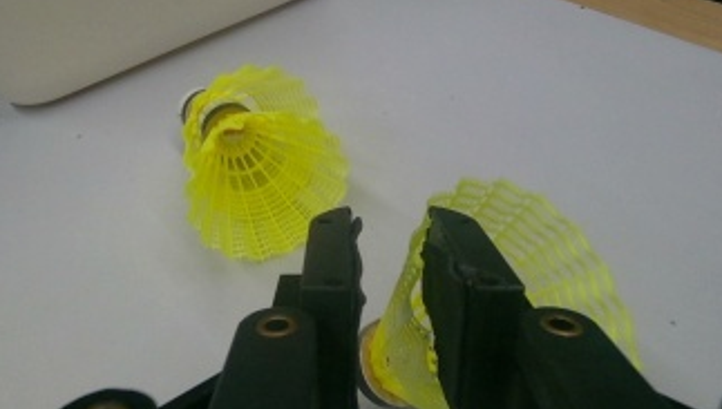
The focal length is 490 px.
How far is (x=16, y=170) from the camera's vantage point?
0.835ft

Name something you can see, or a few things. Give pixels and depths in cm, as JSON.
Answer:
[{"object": "white handled bin", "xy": [97, 16], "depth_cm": 27.5}]

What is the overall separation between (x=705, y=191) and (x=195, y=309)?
217 millimetres

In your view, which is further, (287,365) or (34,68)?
(34,68)

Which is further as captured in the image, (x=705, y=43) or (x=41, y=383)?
(x=705, y=43)

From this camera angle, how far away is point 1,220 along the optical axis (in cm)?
23.0

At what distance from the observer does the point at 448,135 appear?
0.806 feet

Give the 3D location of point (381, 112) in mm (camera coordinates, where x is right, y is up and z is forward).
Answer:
(11, 49, 262)

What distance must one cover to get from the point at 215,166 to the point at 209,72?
0.401 feet

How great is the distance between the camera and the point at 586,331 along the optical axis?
69mm

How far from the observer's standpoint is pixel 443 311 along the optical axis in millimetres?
86

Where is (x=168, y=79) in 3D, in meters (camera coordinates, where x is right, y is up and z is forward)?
(-0.121, 0.078, 0.303)

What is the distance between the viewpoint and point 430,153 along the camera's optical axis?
238mm

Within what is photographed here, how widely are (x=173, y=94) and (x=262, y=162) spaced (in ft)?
0.357

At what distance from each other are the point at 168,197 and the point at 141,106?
8.7cm

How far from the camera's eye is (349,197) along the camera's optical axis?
0.222 m

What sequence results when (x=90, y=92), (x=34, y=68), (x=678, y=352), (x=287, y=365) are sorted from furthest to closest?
1. (x=90, y=92)
2. (x=34, y=68)
3. (x=678, y=352)
4. (x=287, y=365)

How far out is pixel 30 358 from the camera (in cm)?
17.9
